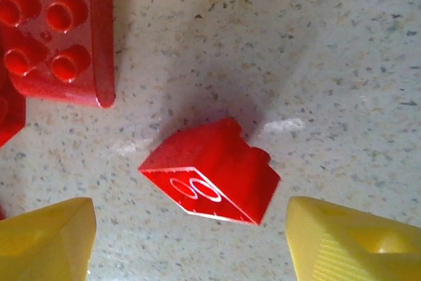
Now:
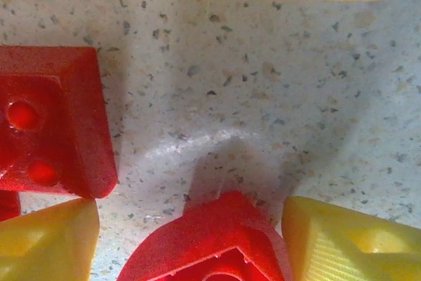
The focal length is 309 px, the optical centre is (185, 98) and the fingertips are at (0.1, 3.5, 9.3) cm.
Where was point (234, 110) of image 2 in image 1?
[215, 33]
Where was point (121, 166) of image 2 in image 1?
[119, 80]
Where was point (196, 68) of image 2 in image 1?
out of view
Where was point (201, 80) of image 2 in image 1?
[191, 5]
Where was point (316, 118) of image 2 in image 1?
[277, 43]
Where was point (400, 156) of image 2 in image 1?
[338, 79]
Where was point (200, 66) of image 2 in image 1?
out of view
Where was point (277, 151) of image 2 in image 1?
[246, 71]
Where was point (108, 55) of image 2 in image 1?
out of view
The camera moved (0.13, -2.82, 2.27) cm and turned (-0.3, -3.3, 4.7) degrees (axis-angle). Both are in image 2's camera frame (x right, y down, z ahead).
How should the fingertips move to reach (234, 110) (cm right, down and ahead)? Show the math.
In image 1: (215, 33)
Lens distortion: small
With the camera's turn undone = (215, 33) rotated by (0.3, 3.3, -4.7) degrees = (228, 28)
Shift in y = 28 - 110 = -82 px
Pixels from centre = 28 - 98 = -70 px
Depth = (focal length * move down - pixels from centre * move ahead) / shift = (309 * (-2.82) - (-70) * 2.27) / (-82) = (-871.38 - (-158.9)) / (-82) = -712.48 / (-82) = 8.7 cm
Right of the camera = (x - centre x) * depth / focal length = (234 - 185) * 8.7 / 309 = 1.4 cm
Down from the camera = (y - centre y) * depth / focal length = (110 - 98) * 8.7 / 309 = 0.3 cm
From the fingertips = (right, down, depth) - fingertips = (1.4, 0.3, 8.7) - (0.1, 3.5, 9.3) = (1.3, -3.2, -0.6) cm
Between the fingers? no
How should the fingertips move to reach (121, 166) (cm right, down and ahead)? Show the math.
In image 1: (119, 80)
Lens distortion: small
With the camera's turn undone = (119, 80) rotated by (0.3, 3.3, -4.7) degrees = (136, 83)
Shift in y = 83 - 166 = -83 px
Pixels from centre = 83 - 98 = -15 px
Depth = (focal length * move down - pixels from centre * move ahead) / shift = (309 * (-2.82) - (-15) * 2.27) / (-83) = (-871.38 - (-34.05)) / (-83) = -837.33 / (-83) = 10.1 cm
Right of the camera = (x - centre x) * depth / focal length = (121 - 185) * 10.1 / 309 = -2.1 cm
Down from the camera = (y - centre y) * depth / focal length = (166 - 98) * 10.1 / 309 = 2.2 cm
From the fingertips = (right, down, depth) - fingertips = (-2.1, 2.2, 10.1) - (0.1, 3.5, 9.3) = (-2.2, -1.3, 0.8) cm
Between the fingers? maybe
